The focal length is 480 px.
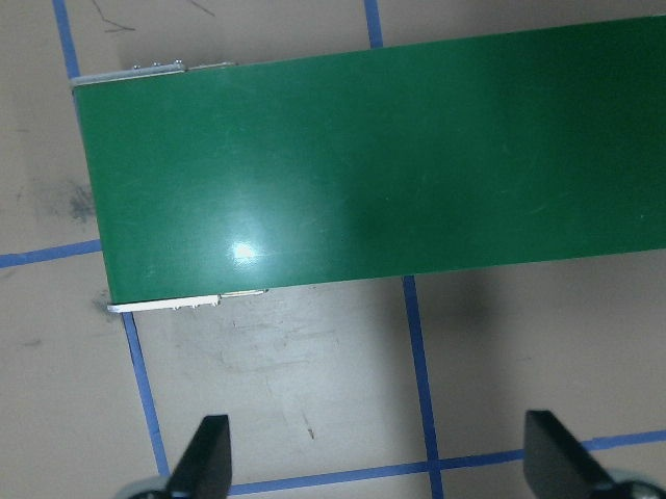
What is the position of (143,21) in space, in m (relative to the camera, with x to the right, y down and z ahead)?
(-0.155, -0.182, 0.383)

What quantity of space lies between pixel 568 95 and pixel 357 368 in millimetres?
266

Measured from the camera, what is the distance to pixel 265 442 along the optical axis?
431mm

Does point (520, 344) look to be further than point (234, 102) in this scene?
Yes

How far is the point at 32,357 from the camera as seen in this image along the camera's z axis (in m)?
0.428

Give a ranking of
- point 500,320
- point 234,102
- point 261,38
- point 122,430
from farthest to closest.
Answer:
point 122,430 → point 500,320 → point 261,38 → point 234,102

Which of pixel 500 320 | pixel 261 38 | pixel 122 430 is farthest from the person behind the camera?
pixel 122 430

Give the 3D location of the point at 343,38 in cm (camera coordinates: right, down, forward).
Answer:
(0.5, -16.5, 37.9)

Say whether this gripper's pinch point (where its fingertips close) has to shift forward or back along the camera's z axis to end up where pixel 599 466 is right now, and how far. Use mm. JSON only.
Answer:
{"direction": "back", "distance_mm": 48}

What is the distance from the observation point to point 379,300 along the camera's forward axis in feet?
1.340

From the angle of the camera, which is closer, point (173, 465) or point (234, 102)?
point (234, 102)

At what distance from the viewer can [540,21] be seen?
37.1 centimetres

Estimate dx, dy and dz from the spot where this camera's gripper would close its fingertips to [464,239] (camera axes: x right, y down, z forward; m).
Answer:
(0.075, -0.065, 0.170)

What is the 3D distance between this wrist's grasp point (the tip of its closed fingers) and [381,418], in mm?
280

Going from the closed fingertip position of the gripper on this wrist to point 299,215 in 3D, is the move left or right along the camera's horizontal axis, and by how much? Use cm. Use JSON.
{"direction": "left", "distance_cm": 3.8}

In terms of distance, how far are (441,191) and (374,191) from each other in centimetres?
4.6

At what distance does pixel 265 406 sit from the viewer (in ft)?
1.399

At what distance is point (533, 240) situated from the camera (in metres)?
0.329

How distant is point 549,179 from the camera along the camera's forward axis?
0.324 m

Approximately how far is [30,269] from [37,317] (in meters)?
0.043

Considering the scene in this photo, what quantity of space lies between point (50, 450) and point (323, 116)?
0.392 metres

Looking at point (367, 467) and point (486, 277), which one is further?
point (367, 467)

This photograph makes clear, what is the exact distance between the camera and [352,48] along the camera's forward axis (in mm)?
380

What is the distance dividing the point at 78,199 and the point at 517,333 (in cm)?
38.8

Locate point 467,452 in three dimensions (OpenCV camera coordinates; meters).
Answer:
(0.115, 0.181, 0.425)

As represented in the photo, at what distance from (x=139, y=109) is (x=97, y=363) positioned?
0.771ft

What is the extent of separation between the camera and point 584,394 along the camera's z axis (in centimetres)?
41.2
